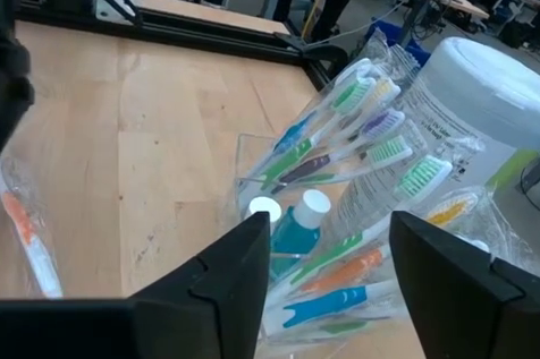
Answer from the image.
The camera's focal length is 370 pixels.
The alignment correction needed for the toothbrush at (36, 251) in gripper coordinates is 201 millimetres to the left and 99 millimetres down.
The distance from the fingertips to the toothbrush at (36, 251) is 259 millimetres.
